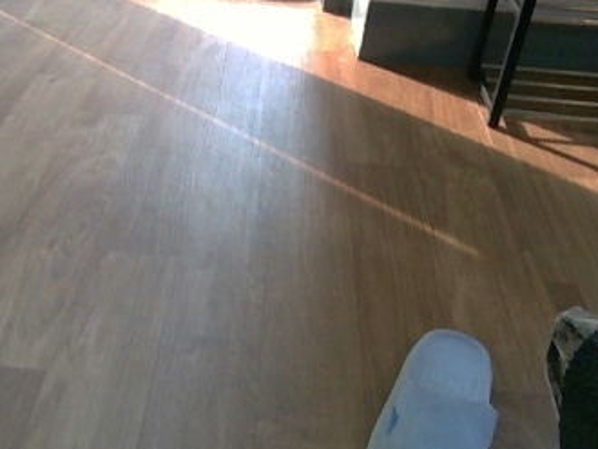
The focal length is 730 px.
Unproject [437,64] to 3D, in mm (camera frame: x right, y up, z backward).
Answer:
(251, 296, -1368)

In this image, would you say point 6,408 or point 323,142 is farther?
point 323,142

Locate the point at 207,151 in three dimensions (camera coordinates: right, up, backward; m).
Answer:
(-0.133, 0.106, -1.039)

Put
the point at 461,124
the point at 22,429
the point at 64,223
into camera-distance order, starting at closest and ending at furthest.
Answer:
1. the point at 22,429
2. the point at 64,223
3. the point at 461,124

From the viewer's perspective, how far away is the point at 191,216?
90.8 centimetres

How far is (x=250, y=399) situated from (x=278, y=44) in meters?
0.855

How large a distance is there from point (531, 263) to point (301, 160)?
331 millimetres

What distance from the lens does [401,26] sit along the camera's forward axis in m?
1.349

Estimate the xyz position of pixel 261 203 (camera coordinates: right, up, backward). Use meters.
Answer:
(-0.050, 0.028, -0.944)

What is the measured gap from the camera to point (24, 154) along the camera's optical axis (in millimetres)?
992

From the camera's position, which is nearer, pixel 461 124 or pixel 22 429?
pixel 22 429

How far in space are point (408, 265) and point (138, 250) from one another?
12.44 inches

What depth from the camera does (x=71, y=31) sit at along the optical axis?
1359mm

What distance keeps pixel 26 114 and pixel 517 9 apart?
804 millimetres

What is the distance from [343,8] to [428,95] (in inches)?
15.15

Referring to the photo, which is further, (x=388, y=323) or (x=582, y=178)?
(x=582, y=178)

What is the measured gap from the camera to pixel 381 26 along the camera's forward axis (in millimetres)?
1349

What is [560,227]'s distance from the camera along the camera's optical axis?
968 mm

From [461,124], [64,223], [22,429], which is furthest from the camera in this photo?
[461,124]

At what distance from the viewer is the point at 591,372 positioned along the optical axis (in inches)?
3.77

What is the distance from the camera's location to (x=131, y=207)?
91.3 centimetres

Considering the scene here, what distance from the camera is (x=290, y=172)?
1.012 metres

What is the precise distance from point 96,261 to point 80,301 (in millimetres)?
68
